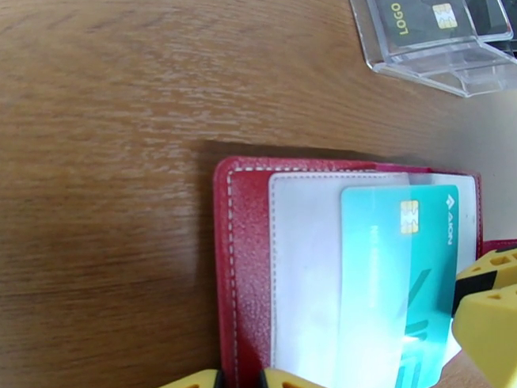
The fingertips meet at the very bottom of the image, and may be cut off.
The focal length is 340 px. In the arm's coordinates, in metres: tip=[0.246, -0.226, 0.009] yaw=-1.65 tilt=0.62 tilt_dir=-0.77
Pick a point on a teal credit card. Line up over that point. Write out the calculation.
Teal credit card: at (399, 230)
Where the gripper would land: (249, 371)
Error right in the picture ~ 0.046 m
Error up in the picture ~ 0.042 m
Picture right, in the arm's axes = (cos(yaw), sin(yaw)) = (cos(-1.65), sin(-1.65)) = (-0.079, -0.997)
Picture up, in the arm's axes = (-sin(yaw), cos(yaw)) = (0.997, -0.079)
Move = error right * picture right + error up * picture up = 0.046 * (-0.079, -0.997) + 0.042 * (0.997, -0.079) = (0.038, -0.049) m
New position = tip + move = (0.246, -0.226) + (0.038, -0.049) = (0.284, -0.275) m
Distance to move = sqrt(0.038**2 + (-0.049)**2) = 0.062 m
Already lined up (within 0.02 m)? 0.062 >= 0.02, so no
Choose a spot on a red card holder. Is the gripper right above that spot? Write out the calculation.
Red card holder: at (241, 179)
Where the gripper would land: (249, 371)
Error right in the picture ~ -0.006 m
Error up in the picture ~ 0.057 m
Picture right, in the arm's axes = (cos(yaw), sin(yaw)) = (cos(-1.65), sin(-1.65)) = (-0.079, -0.997)
Picture up, in the arm's axes = (-sin(yaw), cos(yaw)) = (0.997, -0.079)
Move = error right * picture right + error up * picture up = -0.006 * (-0.079, -0.997) + 0.057 * (0.997, -0.079) = (0.057, 0.001) m
New position = tip + move = (0.246, -0.226) + (0.057, 0.001) = (0.303, -0.225) m
Distance to move = sqrt(0.057**2 + 0.001**2) = 0.057 m
Lined up (within 0.02 m)? 0.057 >= 0.02, so no
